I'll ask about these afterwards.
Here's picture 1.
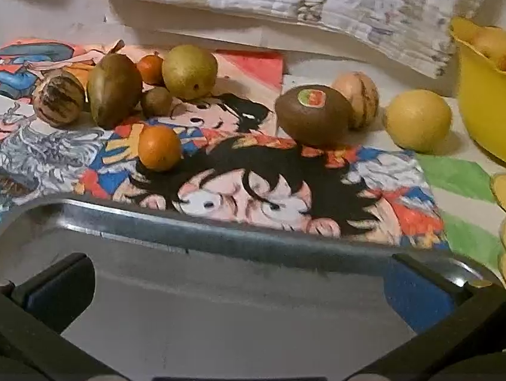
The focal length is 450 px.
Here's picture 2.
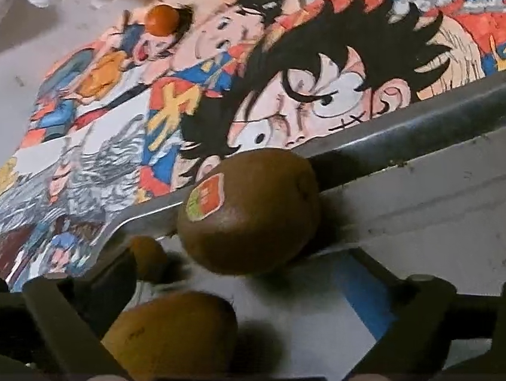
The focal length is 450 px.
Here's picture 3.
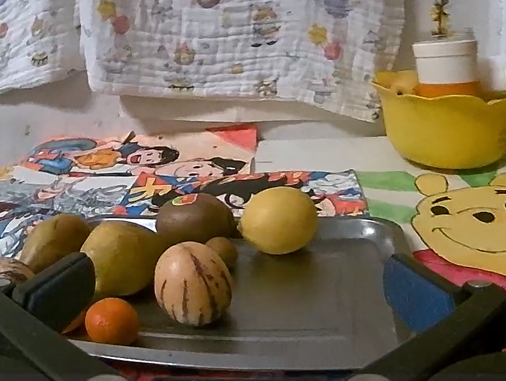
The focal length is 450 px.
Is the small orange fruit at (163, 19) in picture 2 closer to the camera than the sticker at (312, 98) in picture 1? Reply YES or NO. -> NO
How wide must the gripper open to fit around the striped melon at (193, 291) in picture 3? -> 4.9 centimetres
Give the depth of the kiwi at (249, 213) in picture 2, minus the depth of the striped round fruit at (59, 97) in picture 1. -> -18.7 centimetres
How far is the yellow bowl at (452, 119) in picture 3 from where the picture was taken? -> 45.0 centimetres
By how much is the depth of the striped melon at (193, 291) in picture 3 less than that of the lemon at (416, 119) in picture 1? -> 10.8 centimetres
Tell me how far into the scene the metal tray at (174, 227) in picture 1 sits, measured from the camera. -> 26.7 centimetres
